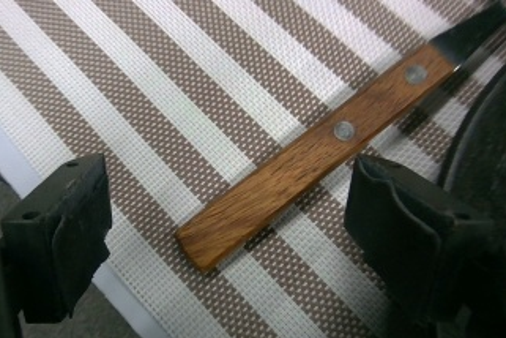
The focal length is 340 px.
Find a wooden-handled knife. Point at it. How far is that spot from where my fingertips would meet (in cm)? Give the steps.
Where the fingertips would meet: at (221, 174), depth ≈ 10.8 cm
Wooden-handled knife: at (245, 209), depth ≈ 10.8 cm
Ahead = object depth − fingertip depth = 10.8 − 10.8 = 0.0 cm
Right of the fingertips ≈ 0.7 cm
Down from the fingertips ≈ 1.1 cm
Total distance = √(ahead² + right² + down²) = √(0.0² + 0.7² + 1.1²) = 1.3 cm
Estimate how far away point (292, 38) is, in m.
0.13
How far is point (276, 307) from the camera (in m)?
0.11
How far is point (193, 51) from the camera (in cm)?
13.2
